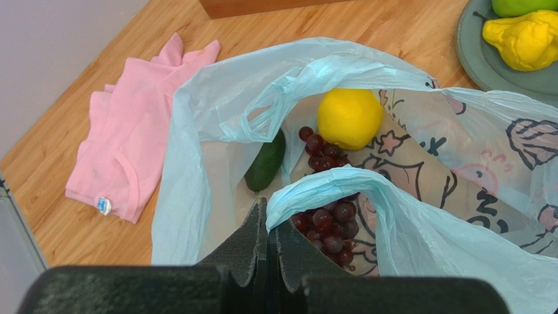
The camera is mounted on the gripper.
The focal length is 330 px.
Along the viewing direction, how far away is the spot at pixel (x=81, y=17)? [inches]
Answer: 23.9 in
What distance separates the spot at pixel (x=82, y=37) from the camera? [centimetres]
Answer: 62.8 cm
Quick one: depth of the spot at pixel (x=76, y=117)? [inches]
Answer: 24.4 in
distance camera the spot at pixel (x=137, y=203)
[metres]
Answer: 0.487 m
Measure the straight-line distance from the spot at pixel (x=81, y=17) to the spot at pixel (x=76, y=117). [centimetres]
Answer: 18.5 cm
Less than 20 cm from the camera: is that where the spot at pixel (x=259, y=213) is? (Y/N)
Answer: Y
